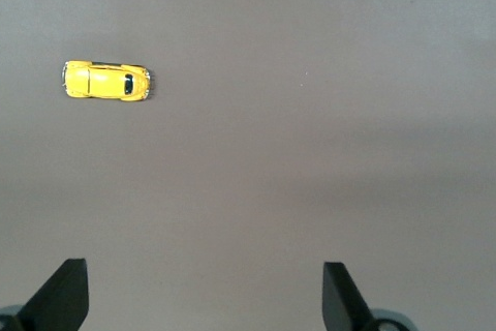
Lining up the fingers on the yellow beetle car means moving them 17 cm to the left and 8 cm up.
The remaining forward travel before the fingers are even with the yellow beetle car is 34 cm.
